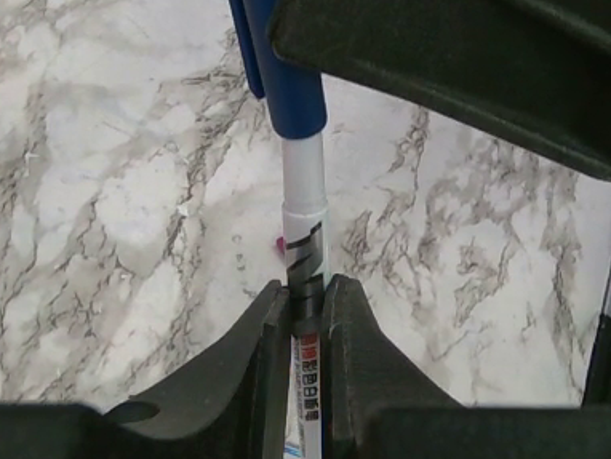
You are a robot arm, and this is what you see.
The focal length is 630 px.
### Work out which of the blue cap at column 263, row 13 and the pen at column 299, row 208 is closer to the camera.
The blue cap.

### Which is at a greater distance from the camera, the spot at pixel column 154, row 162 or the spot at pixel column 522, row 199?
The spot at pixel column 522, row 199.

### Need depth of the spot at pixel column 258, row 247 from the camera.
0.397 m.

